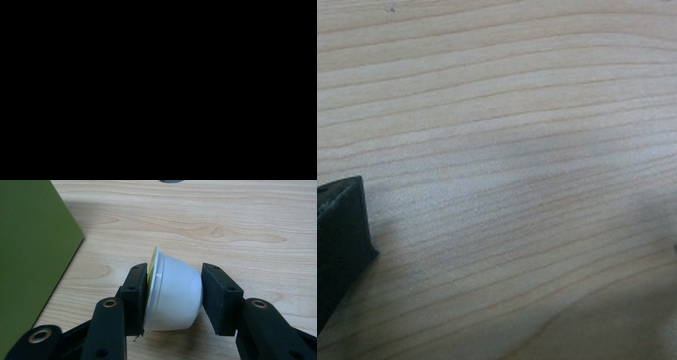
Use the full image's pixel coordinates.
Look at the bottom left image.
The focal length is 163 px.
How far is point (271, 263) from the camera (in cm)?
13.2
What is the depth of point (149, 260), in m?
0.145
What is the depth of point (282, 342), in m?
0.048
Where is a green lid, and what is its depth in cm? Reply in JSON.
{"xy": [30, 255], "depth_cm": 11.0}
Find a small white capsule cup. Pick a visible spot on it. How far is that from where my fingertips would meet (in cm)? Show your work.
Where the fingertips would meet: at (171, 279), depth ≈ 11.2 cm
Small white capsule cup: at (176, 297), depth ≈ 7.8 cm
Ahead = object depth − fingertip depth = 7.8 − 11.2 = -3.4 cm
Right of the fingertips ≈ 0.0 cm
Down from the fingertips ≈ 0.7 cm
Straight-line distance = √(ahead² + right² + down²) = √((-3.4)² + 0.0² + 0.7²) = 3.5 cm
